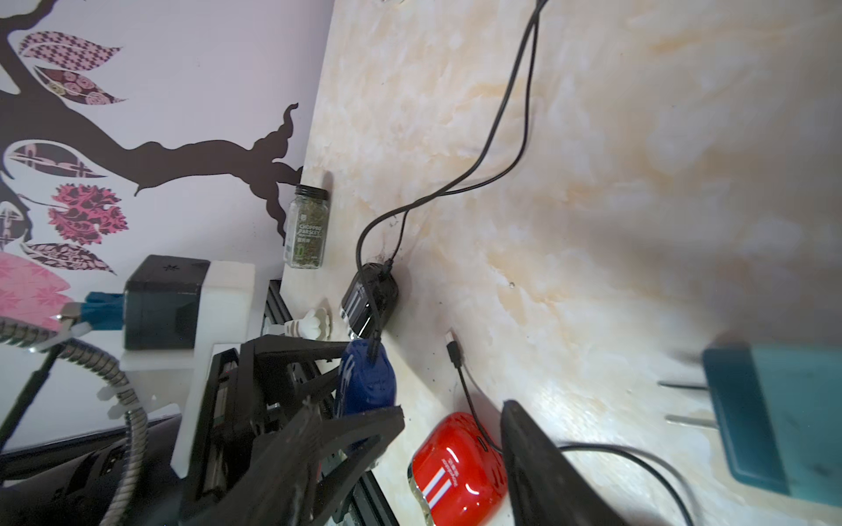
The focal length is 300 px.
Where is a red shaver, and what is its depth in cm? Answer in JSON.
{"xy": [451, 467], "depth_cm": 18.3}
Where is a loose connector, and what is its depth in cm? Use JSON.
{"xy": [453, 346], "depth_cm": 22.3}
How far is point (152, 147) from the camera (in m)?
0.443
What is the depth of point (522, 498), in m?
0.081
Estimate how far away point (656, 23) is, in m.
0.145
